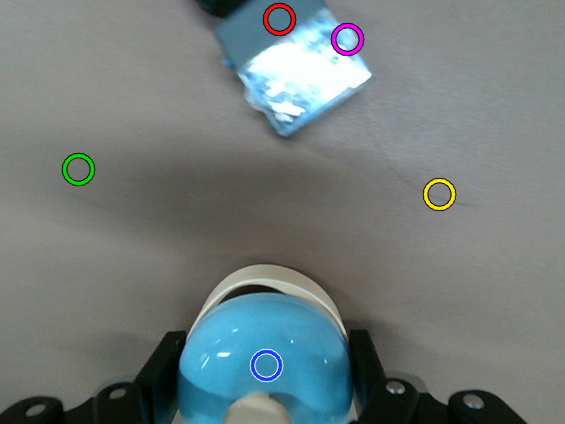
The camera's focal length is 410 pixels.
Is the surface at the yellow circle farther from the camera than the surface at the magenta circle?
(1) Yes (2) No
1

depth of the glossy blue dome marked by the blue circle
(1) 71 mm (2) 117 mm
2

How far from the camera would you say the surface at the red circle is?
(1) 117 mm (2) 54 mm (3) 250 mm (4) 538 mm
1

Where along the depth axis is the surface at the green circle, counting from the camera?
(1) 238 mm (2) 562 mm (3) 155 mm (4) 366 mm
3

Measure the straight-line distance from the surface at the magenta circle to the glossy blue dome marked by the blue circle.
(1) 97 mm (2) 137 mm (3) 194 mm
1

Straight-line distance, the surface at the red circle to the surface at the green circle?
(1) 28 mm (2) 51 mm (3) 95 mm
3

